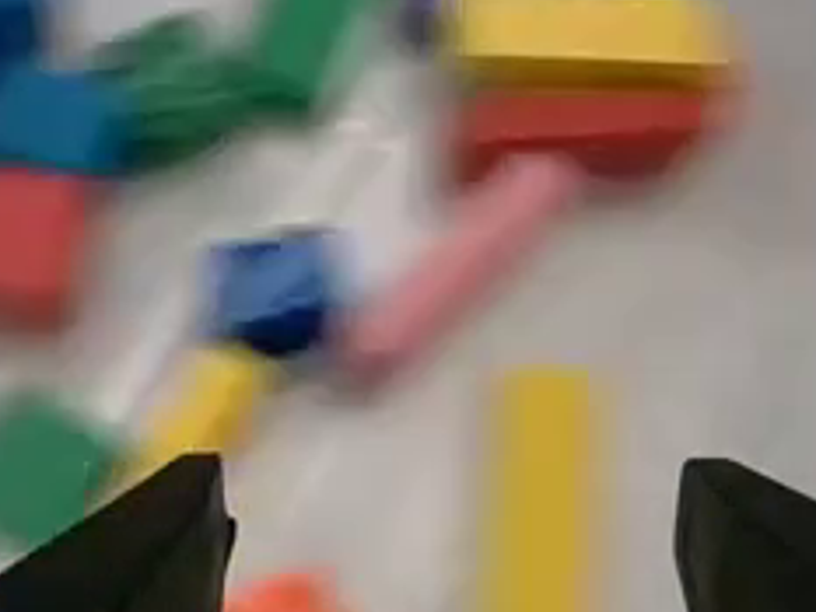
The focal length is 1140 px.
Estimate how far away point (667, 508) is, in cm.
30.0
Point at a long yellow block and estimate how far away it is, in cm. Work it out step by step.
Location: (537, 519)
Endpoints: (482, 519), (597, 526)
Apparent size = sqrt((597 - 482)**2 + (526 - 519)**2) = 115 px
Physical size ~ 2.9 cm
Depth = focal length * physical size / apparent size = 1140 * 2.9 / 115 = 28.7 cm
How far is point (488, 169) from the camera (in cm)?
31.5
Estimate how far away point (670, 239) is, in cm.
33.1
